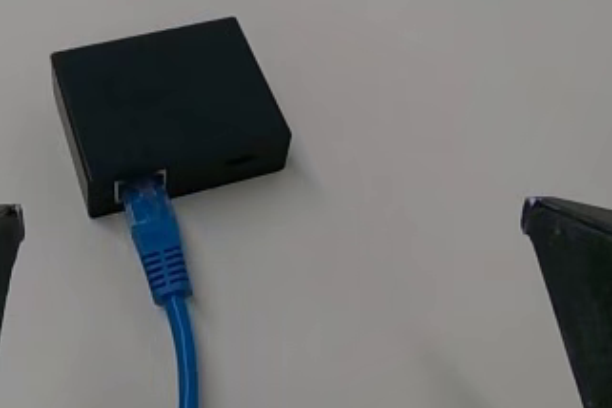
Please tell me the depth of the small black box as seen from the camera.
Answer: Around 18.5 centimeters.
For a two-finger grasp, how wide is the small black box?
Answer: Around 5.1 centimeters.
